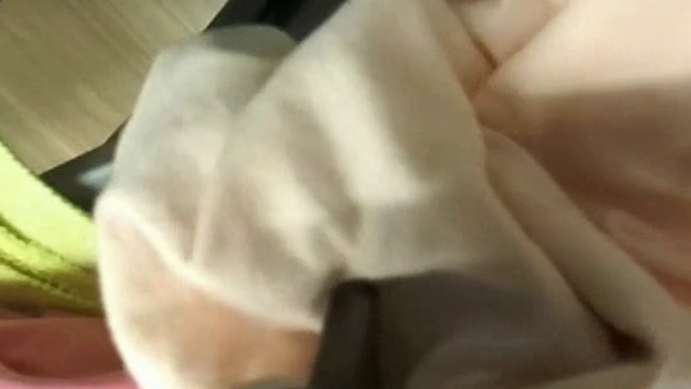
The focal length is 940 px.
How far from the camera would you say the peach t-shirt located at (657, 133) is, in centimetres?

The estimated depth of the peach t-shirt located at (657, 133) from the camera is 16.4 centimetres.

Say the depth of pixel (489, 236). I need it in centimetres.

Pixel (489, 236) is at a depth of 15.0 centimetres.

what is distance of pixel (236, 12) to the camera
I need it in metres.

Pixel (236, 12) appears at a camera distance of 0.584 metres.

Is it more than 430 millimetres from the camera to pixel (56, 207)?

no

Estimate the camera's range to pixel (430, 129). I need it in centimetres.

The estimated depth of pixel (430, 129) from the camera is 15.5 centimetres.

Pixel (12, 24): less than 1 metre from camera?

yes

